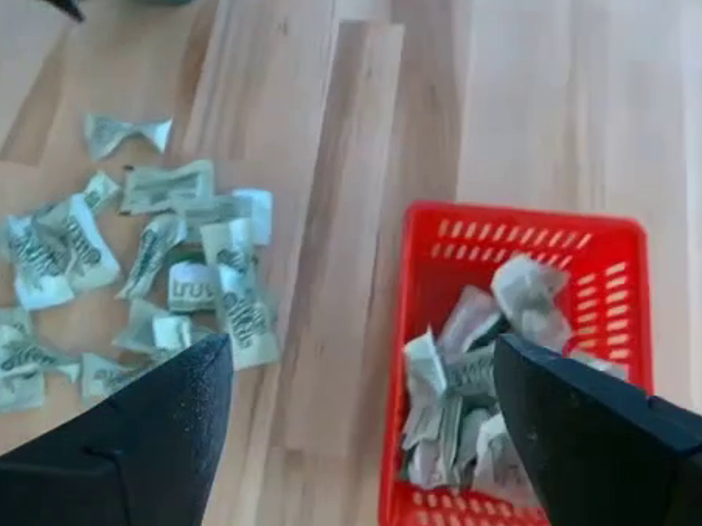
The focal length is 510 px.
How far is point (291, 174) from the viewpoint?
0.316 meters

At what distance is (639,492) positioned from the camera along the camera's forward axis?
67mm

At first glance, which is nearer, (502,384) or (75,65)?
(502,384)

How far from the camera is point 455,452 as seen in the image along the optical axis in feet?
0.819

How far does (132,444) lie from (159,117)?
310mm

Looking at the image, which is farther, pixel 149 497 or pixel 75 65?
pixel 75 65

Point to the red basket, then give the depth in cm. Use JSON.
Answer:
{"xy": [594, 241], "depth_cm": 26.0}

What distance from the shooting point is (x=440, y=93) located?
1.087 ft

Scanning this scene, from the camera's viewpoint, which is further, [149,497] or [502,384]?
[502,384]

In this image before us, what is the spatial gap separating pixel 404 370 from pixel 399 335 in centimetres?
2.4

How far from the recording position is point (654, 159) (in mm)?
318

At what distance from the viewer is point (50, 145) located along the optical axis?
1.059 feet

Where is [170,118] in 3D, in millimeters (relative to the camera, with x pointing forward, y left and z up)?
(328, 120, 96)

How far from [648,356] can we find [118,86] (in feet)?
1.144

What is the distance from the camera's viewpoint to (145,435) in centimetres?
6.4

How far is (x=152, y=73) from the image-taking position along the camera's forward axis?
13.28 inches

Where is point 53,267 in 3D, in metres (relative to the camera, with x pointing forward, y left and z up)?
(0.287, 0.177, -0.003)

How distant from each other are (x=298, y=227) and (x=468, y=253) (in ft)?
0.330
